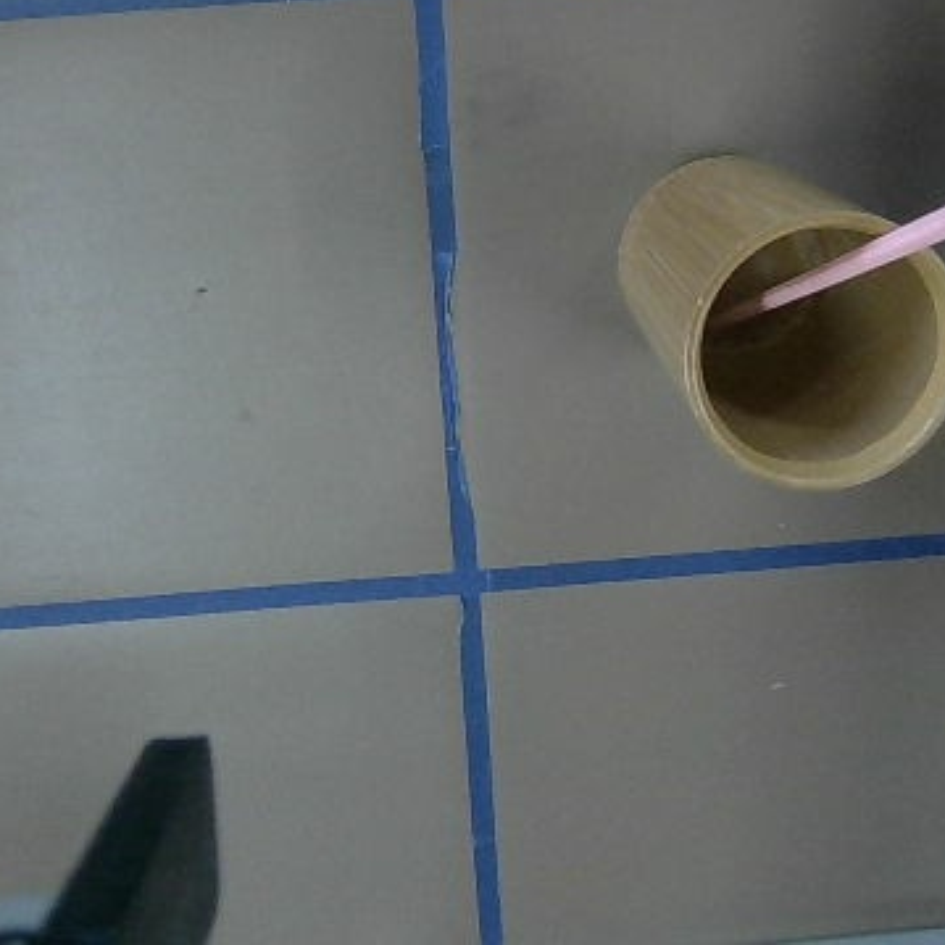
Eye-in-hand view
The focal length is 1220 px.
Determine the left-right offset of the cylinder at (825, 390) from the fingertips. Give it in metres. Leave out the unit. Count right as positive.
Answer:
0.101
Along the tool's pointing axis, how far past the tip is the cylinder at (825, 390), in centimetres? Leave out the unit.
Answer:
25.3
